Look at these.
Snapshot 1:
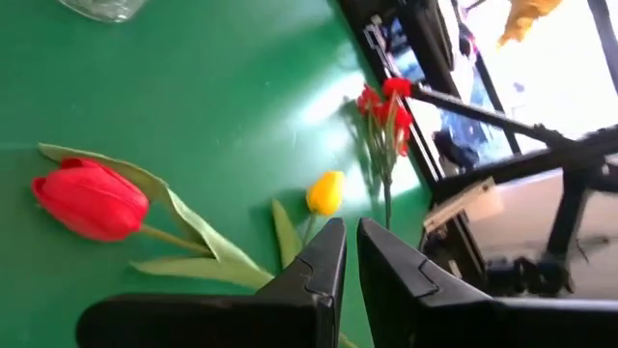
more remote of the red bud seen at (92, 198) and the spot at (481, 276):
spot at (481, 276)
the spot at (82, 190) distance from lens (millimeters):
144
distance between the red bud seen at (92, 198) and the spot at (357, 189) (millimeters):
300
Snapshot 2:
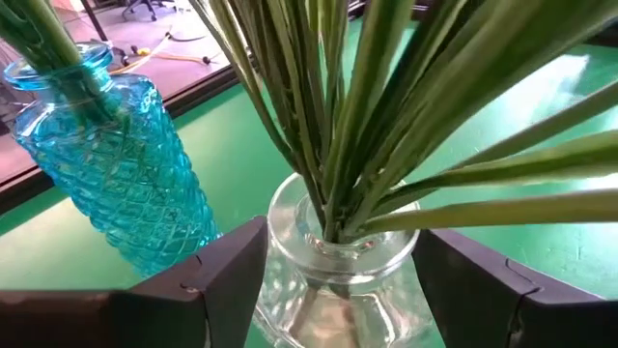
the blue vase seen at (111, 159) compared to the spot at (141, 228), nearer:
blue vase seen at (111, 159)
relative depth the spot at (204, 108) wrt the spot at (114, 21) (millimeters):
-3157
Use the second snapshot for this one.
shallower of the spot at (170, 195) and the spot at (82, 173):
spot at (82, 173)
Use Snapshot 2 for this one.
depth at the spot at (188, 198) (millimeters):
153
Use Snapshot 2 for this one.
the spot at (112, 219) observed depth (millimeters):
136
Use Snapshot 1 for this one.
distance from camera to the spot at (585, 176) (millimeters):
579
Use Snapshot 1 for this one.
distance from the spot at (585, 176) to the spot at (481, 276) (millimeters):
280
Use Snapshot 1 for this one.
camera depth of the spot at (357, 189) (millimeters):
399
